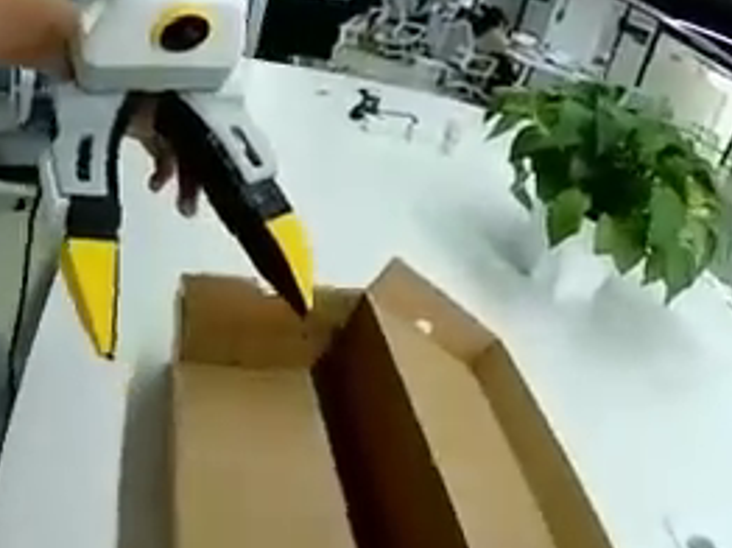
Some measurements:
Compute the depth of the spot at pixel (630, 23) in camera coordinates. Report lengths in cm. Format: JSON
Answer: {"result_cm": 588.2}
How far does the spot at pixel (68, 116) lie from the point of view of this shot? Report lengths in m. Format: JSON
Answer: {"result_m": 0.240}
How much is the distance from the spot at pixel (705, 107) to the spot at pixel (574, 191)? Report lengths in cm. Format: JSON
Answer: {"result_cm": 639.3}
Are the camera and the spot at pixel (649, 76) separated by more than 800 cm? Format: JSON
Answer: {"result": false}
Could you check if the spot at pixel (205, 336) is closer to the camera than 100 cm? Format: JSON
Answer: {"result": true}
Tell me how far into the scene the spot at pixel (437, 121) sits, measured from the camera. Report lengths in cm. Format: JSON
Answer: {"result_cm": 156.4}
